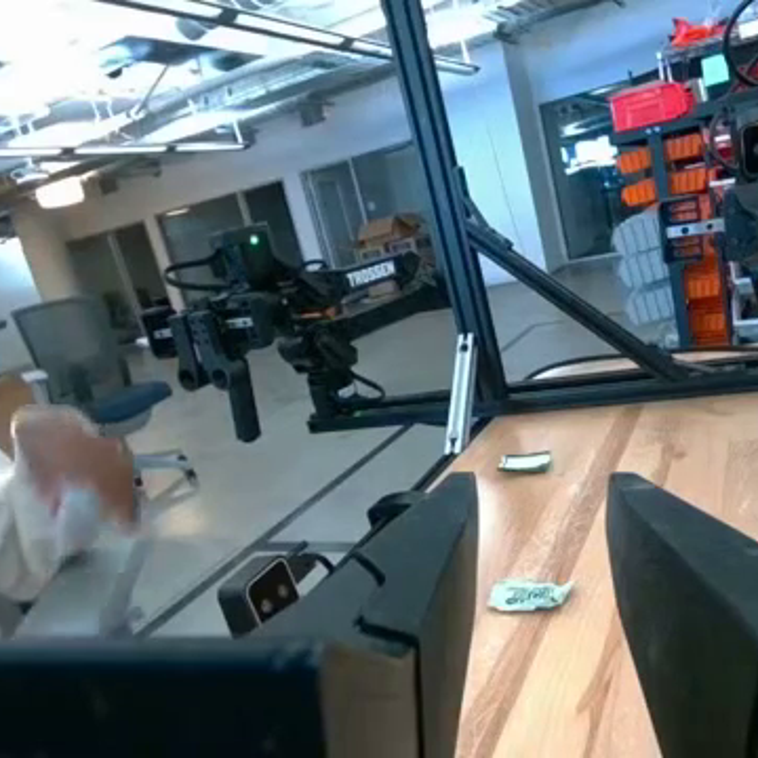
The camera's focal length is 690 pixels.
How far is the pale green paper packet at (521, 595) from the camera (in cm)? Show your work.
True size ~ 5.2 cm
Edges: (491, 595), (567, 595)
Size in pixels = 567 - 491 = 76 px
Depth = focal length * true size / size in pixels = 690 * 5.2 / 76 = 47.2 cm
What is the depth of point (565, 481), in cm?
60.2
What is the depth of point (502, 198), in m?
4.840
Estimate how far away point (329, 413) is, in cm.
90.6
